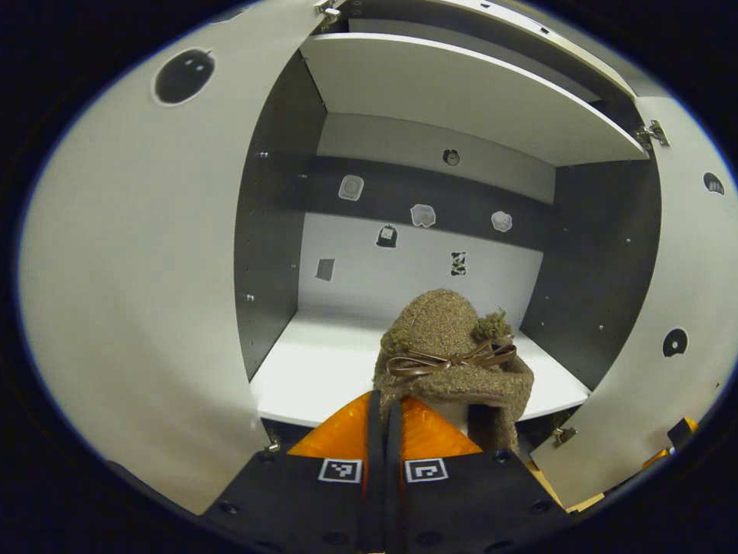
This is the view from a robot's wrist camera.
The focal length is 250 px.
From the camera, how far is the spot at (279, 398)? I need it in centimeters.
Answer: 25.7 cm
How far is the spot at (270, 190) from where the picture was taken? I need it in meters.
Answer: 0.257 m
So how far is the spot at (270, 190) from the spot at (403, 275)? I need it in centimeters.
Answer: 30.7 cm
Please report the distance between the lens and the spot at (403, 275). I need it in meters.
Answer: 0.477 m
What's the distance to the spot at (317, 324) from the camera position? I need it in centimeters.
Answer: 44.3 cm
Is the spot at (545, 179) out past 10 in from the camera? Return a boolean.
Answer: True
